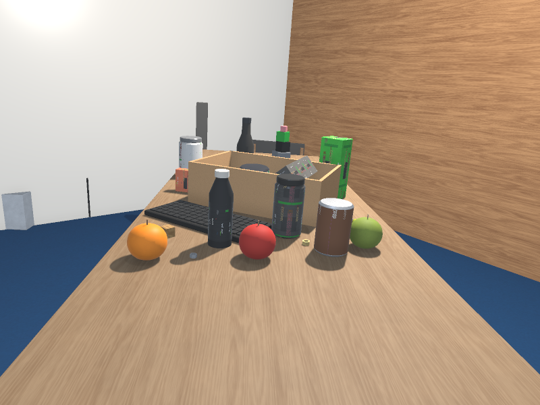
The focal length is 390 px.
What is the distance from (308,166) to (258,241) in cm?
46.0

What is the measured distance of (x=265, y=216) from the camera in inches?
40.46

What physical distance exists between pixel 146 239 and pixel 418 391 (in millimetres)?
495

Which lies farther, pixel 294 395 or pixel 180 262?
pixel 180 262

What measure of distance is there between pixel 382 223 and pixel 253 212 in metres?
0.35

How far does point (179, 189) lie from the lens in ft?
3.97

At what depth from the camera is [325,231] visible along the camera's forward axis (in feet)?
2.62

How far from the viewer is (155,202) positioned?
1.08 metres

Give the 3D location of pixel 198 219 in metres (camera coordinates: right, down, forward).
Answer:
(-0.172, 0.040, 0.930)

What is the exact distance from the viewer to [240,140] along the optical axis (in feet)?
4.28

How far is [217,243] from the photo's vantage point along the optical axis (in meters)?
0.81

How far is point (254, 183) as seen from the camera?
1.02 metres

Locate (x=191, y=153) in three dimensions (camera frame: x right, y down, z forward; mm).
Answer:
(-274, -170, 1343)

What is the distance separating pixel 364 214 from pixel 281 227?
34.4cm

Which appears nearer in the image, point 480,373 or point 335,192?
point 480,373

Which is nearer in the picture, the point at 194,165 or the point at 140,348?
the point at 140,348

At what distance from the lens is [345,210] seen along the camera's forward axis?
0.78 m
